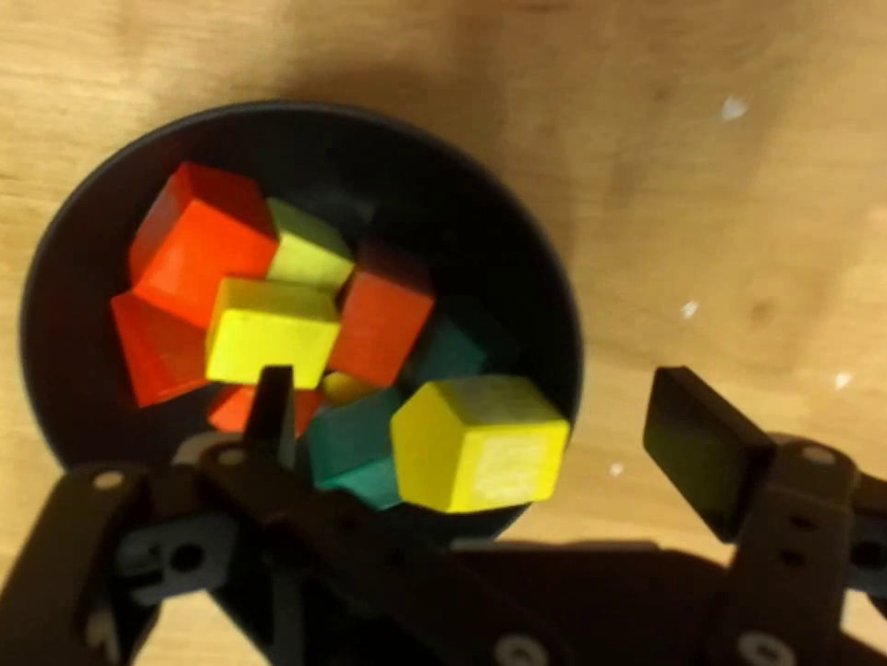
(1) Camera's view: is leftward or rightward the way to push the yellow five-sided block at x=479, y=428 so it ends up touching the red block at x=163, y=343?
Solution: leftward
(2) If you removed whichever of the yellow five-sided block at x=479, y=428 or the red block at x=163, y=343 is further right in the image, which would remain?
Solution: the red block
